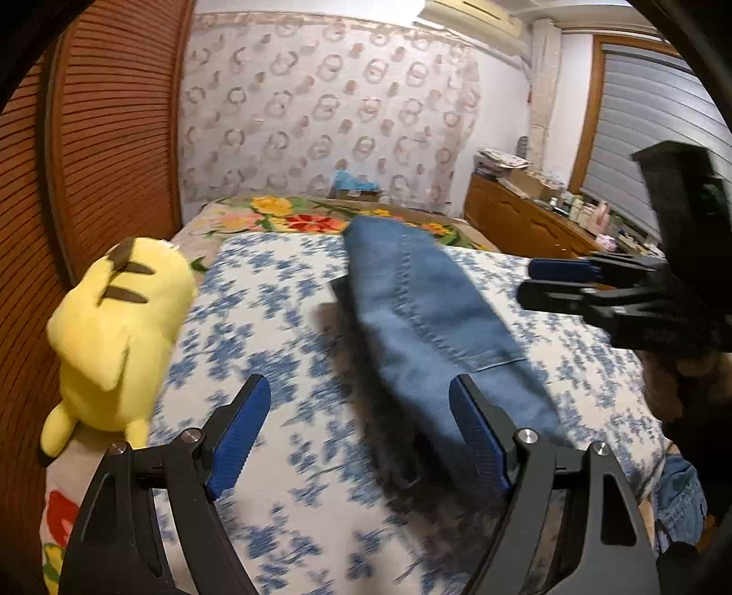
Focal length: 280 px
<question>The folded jeans at pixel <426, 316> are how far from the camera in m? Answer in a sentence.</question>
<answer>From the lens, the folded jeans at pixel <426, 316> are about 0.21 m away.</answer>
<question>What's the depth of pixel <405, 172> in this frame in m? Tell me briefly.</question>
<answer>Measured from the camera, pixel <405, 172> is 1.98 m away.</answer>
<question>What is the direct line distance between the bright floral blanket at pixel <298, 220> and the yellow plush toy at pixel <119, 330> in m? Answer in a sentence.</question>
<answer>The direct distance between the bright floral blanket at pixel <298, 220> and the yellow plush toy at pixel <119, 330> works out to 0.89 m.</answer>
<question>distance between the bed at pixel <256, 330> and pixel <474, 105> in m? Tell me briefly.</question>
<answer>The bed at pixel <256, 330> and pixel <474, 105> are 2.37 m apart.</answer>
<question>How far is pixel <559, 207> from the folded jeans at pixel <426, 316> in m? Answer in a sentence.</question>
<answer>The distance separating pixel <559, 207> and the folded jeans at pixel <426, 316> is roughly 1.99 m.</answer>
<question>Find which of the yellow plush toy at pixel <119, 330> and the wooden dresser at pixel <522, 220> lies farther from the camera. Answer in a sentence.</question>
<answer>Measured from the camera, the farther of the yellow plush toy at pixel <119, 330> and the wooden dresser at pixel <522, 220> is the wooden dresser.</answer>
<question>Which is nearer to us in this shot, the bed at pixel <256, 330> or pixel <559, 207>? Answer in a sentence.</question>
<answer>Comparing the bed at pixel <256, 330> with pixel <559, 207>, the nearer to the camera is the bed at pixel <256, 330>.</answer>
<question>Looking at this photo, what's the depth of pixel <425, 68> in m? Tell me briefly.</question>
<answer>Looking through the camera, pixel <425, 68> is about 1.48 m away.</answer>
